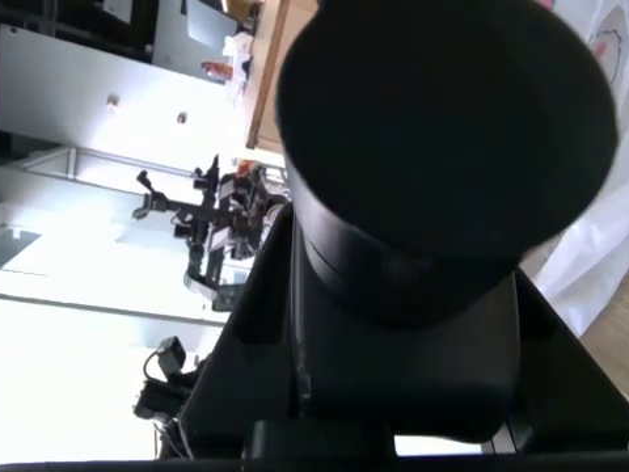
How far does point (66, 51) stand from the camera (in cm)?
402.5

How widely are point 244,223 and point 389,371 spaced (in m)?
1.680

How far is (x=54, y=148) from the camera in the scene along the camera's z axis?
4.202 m

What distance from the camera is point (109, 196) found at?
366.4 cm

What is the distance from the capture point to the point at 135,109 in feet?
13.798

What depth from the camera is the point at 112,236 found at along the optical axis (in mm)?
3755

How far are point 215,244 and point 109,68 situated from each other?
130.17 inches

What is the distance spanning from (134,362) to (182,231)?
1.498 meters

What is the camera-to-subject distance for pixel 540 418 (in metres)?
0.070

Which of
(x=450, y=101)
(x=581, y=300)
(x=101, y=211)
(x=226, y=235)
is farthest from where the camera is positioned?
(x=101, y=211)

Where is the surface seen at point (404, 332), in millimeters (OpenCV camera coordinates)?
(15, 16, 71)

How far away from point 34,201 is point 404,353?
4204mm

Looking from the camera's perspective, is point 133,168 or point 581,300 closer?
point 581,300

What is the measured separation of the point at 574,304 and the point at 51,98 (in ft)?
15.856

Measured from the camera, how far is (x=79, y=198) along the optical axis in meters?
3.626

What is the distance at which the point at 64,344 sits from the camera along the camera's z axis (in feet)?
8.650

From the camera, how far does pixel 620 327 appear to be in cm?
29.4

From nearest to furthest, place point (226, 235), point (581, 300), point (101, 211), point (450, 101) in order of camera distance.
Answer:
point (450, 101) < point (581, 300) < point (226, 235) < point (101, 211)

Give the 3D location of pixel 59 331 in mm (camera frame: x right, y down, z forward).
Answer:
(-1510, 565, 2604)

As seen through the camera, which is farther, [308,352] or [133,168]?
[133,168]

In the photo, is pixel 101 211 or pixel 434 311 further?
pixel 101 211

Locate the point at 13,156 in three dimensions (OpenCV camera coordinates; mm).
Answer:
(-2889, -764, 4234)
